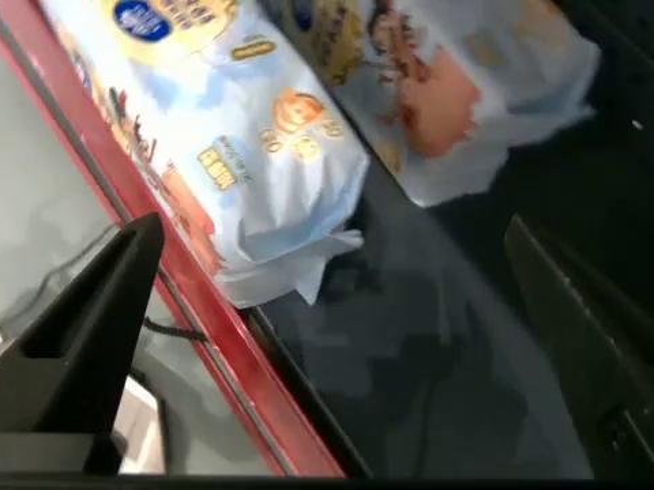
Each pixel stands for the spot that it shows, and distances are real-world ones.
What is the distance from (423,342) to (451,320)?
2.3cm

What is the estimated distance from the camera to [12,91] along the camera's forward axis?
43.89 inches

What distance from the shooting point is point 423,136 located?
23.8cm

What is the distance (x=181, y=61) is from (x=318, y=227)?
8.8cm

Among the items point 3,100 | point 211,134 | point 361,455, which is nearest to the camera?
point 211,134

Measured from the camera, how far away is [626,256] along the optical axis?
307 mm

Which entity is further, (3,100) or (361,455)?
(3,100)

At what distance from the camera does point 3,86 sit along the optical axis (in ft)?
3.668

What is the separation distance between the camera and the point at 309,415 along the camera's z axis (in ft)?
0.803

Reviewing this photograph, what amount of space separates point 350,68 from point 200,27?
10.5cm

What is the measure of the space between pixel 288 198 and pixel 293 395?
0.128 m

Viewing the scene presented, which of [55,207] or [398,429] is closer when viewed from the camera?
[398,429]

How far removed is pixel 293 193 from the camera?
167 millimetres

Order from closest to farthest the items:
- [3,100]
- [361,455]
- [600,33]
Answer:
[361,455] → [600,33] → [3,100]

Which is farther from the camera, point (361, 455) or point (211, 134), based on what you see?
point (361, 455)

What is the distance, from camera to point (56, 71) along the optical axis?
28.6 centimetres

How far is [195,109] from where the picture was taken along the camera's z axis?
0.559 feet

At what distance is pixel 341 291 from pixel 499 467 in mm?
129

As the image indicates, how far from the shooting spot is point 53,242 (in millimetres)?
1146

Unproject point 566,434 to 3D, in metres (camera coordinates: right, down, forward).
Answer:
(0.135, 0.108, 0.260)

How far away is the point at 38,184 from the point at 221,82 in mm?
1264

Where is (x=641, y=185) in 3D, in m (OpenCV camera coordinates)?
(0.218, -0.041, 0.322)

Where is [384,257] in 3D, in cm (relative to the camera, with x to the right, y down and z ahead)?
(3.5, 0.8, 27.7)
